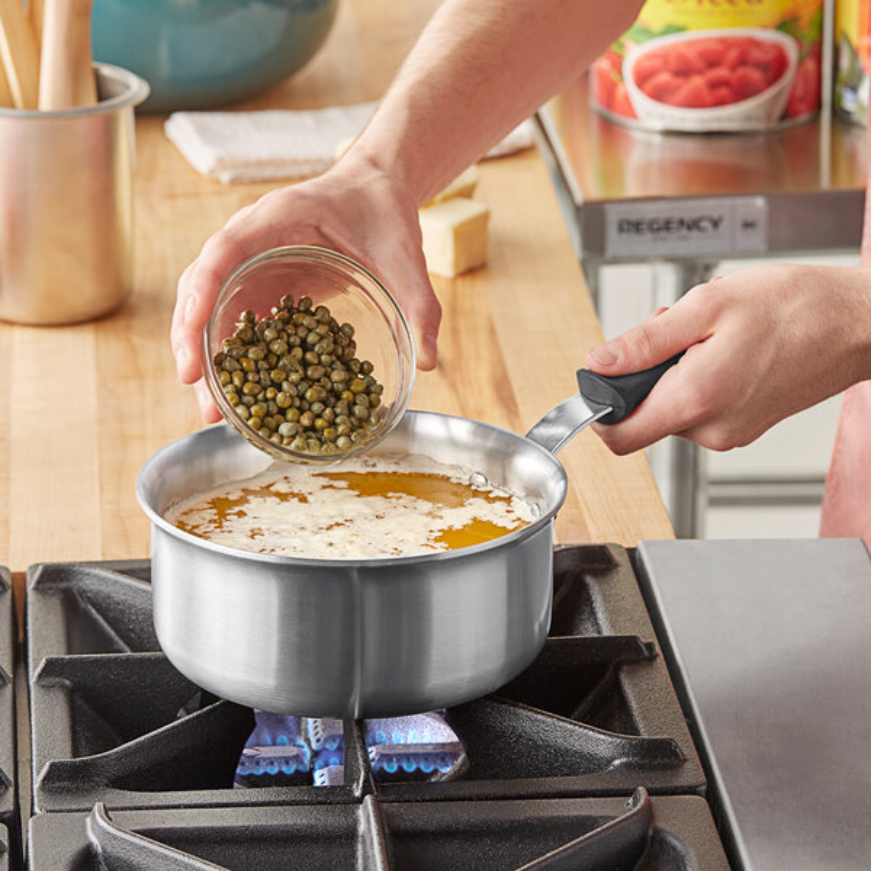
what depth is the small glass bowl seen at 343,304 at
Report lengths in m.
1.016 m
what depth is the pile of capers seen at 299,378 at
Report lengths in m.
0.962 m
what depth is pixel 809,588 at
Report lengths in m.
0.978 m
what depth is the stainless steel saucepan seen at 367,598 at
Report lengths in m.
0.816 m
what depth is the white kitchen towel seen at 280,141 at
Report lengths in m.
1.522 m
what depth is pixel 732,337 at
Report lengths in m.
0.963 m
